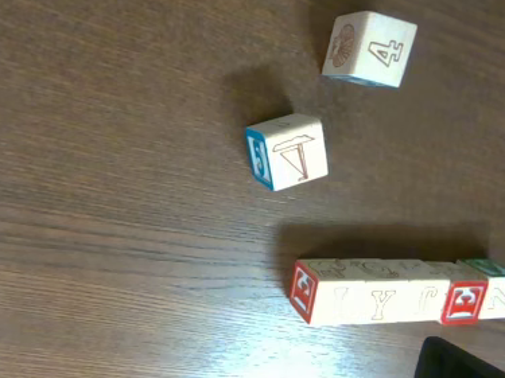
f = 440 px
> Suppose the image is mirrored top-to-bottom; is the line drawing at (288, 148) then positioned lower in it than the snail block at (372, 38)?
no
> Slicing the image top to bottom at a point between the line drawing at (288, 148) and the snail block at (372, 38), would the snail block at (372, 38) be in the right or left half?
right
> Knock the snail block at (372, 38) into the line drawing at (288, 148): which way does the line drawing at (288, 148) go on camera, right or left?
left
